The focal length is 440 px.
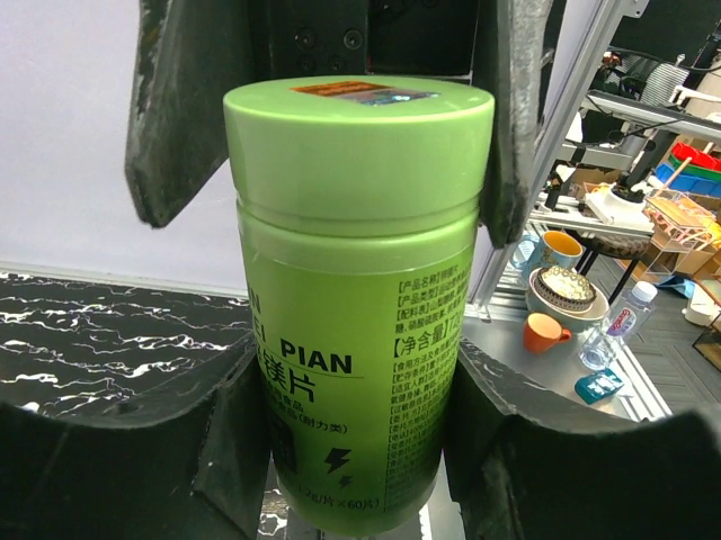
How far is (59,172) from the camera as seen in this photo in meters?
0.70

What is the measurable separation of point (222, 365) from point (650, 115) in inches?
34.81

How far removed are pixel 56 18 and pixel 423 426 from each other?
737mm

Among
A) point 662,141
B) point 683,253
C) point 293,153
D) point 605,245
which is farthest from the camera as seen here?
point 683,253

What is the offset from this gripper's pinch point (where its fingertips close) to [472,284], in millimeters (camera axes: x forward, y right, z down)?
(740, 225, 1)

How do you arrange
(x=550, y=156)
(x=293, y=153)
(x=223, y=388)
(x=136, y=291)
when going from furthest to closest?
1. (x=136, y=291)
2. (x=550, y=156)
3. (x=223, y=388)
4. (x=293, y=153)

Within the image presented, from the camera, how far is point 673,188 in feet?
9.87

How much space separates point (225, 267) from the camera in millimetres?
825

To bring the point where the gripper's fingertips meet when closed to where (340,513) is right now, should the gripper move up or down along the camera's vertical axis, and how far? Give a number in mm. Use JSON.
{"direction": "down", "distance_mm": 41}

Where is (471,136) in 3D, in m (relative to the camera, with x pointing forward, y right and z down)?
(0.071, 0.018, -0.022)

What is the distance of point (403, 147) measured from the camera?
6.5 cm

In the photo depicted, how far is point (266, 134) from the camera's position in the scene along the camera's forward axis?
67 mm

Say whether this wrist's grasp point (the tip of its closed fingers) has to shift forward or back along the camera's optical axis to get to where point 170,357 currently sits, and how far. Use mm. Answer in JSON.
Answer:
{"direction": "forward", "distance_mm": 510}

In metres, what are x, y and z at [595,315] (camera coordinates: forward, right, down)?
(0.797, 0.426, 0.076)

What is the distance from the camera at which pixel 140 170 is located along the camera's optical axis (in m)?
0.09

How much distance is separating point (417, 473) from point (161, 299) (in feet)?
2.41

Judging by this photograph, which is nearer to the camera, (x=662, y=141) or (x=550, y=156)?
(x=550, y=156)

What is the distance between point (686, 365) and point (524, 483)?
257.2 cm

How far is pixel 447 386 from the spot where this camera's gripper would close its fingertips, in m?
0.05

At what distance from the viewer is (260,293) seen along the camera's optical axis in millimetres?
87

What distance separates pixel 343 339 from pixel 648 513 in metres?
0.05

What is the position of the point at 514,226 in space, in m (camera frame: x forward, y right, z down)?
(0.083, 0.029, -0.009)

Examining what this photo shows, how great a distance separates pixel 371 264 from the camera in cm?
7.5

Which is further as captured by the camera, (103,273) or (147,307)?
(103,273)

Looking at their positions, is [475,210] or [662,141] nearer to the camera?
[475,210]

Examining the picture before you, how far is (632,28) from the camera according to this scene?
69.0 cm

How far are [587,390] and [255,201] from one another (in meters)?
0.78
